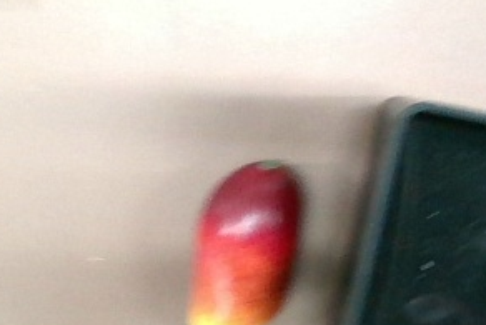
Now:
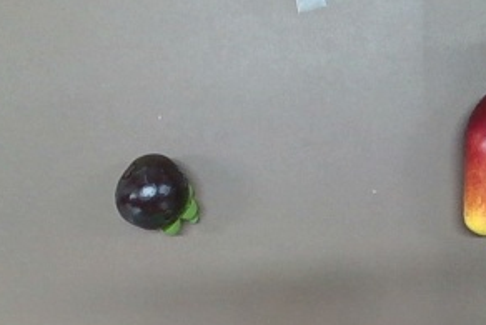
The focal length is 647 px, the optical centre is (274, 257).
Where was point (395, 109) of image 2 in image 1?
[126, 162]
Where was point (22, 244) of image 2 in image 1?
out of view
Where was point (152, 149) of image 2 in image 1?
out of view
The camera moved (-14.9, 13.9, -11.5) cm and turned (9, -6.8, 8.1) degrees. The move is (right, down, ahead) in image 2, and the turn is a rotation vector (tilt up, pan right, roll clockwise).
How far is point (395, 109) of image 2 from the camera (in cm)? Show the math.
Match in image 1: (126, 162)
Lens distortion: small
Corrected for the turn = (126, 162) rotated by (-9, 6.8, -8.1) degrees = (201, 281)
Parallax in x = 201 - 395 = -194 px
Pixels from centre = 201 - 274 = -73 px
Depth = (focal length * move right - pixels from centre * move ahead) / parallax = (647 * (-14.9) - (-73) * (-11.5)) / (-194) = (-9640.3 - 839.5) / (-194) = -10479.8 / (-194) = 54.0 cm
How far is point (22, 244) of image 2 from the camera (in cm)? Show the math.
Match in image 1: out of view, so can't triangulate
Estimated depth ≈ 58.6 cm
